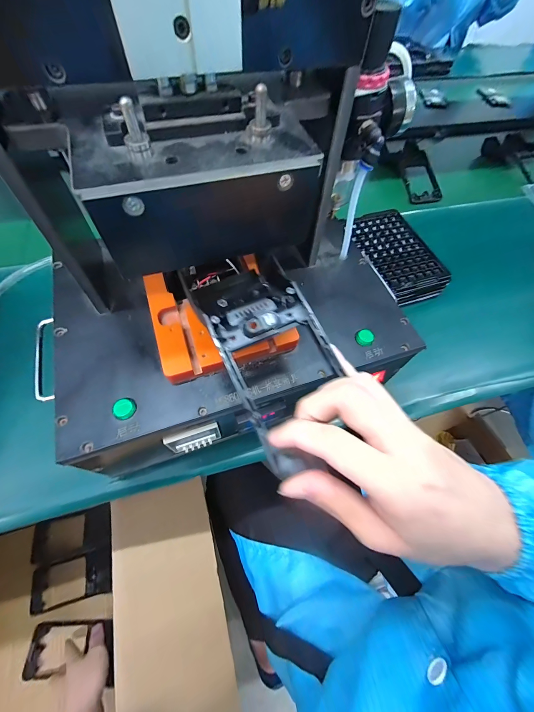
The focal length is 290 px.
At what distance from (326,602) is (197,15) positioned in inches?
22.44

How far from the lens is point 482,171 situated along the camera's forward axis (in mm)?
708

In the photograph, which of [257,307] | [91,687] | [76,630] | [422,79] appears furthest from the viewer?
[422,79]

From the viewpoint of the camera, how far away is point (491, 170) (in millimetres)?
696

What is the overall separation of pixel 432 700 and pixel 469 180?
0.945 m

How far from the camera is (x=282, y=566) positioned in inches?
17.83

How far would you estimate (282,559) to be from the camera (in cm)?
45.7

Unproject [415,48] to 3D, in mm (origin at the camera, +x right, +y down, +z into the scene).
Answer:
(573, -1186, 1110)

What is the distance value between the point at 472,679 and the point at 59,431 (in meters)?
0.360

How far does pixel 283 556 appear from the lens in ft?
1.503

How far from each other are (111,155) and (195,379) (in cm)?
16.0

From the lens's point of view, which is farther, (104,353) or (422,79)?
(422,79)

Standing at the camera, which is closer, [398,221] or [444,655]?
[444,655]

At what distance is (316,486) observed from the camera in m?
0.165

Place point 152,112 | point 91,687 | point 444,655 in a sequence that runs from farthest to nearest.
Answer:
point 91,687 → point 444,655 → point 152,112

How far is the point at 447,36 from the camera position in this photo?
1205 mm

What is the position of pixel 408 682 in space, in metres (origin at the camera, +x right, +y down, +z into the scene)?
(0.117, 0.270, 0.238)

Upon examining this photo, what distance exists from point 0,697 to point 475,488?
798 millimetres

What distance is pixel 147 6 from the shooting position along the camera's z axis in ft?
0.398

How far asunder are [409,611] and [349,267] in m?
0.361

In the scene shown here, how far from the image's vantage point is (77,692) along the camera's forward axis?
0.389m

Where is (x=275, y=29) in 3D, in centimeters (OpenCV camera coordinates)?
(0.5, -17.7, 15.6)

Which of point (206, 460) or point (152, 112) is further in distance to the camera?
point (206, 460)
